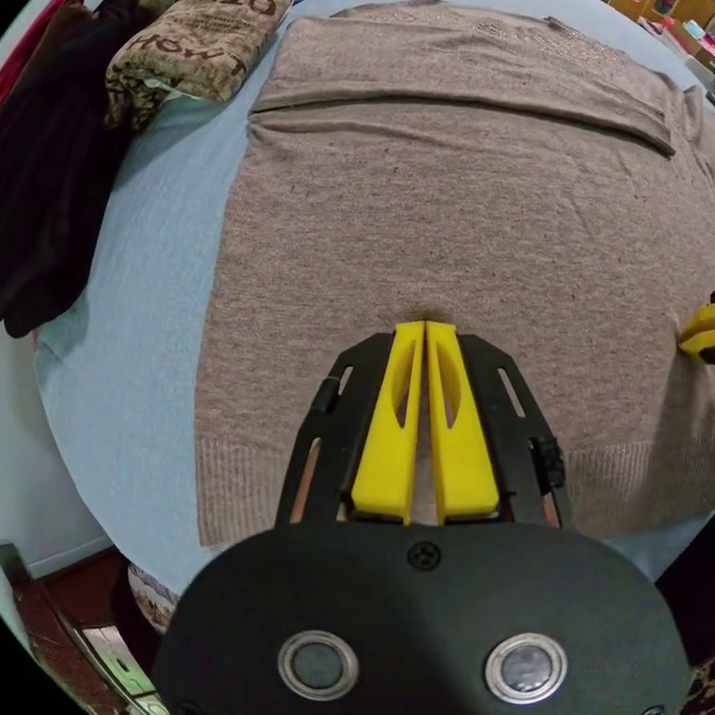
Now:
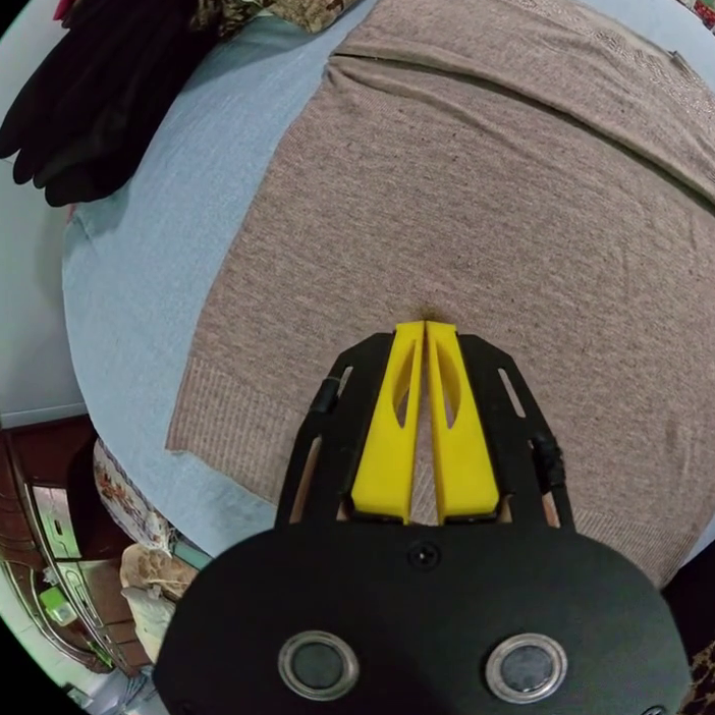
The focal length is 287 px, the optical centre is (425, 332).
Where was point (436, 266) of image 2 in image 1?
[413, 267]
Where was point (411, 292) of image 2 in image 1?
[399, 299]
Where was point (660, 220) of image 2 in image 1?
[591, 162]
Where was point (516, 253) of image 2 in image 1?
[480, 232]
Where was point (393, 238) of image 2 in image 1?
[364, 257]
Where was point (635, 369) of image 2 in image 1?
[624, 296]
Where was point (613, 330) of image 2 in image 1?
[592, 269]
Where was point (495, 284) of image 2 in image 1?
[472, 265]
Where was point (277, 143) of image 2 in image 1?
[223, 207]
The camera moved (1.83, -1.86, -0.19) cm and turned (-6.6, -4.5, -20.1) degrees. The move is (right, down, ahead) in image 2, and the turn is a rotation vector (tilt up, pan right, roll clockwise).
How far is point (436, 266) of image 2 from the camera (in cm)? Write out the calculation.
Match in image 1: (413, 267)
Lens distortion: small
Corrected for the turn = (413, 267) rotated by (6.6, 4.5, 20.1) degrees = (465, 235)
Disparity in y = 235 - 266 = -31 px
Pixels from centre = 235 - 332 = -97 px
Depth = (focal length · move down - pixels from centre · move ahead) / disparity = (287 · (-1.86) - (-97) · (-0.19)) / (-31) = (-533.82 - 18.43) / (-31) = -552.25 / (-31) = 17.8 cm
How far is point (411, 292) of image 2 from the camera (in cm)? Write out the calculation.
Match in image 1: (399, 299)
Lens distortion: small
Corrected for the turn = (399, 299) rotated by (6.6, 4.5, 20.1) degrees = (440, 263)
Disparity in x = 440 - 411 = 29 px
Pixels from centre = 440 - 425 = 15 px
Depth = (focal length · move right - pixels from centre · move ahead) / disparity = (287 · 1.83 - 15 · (-0.19)) / 29 = (525.21 - (-2.85)) / 29 = 528.06 / 29 = 18.2 cm
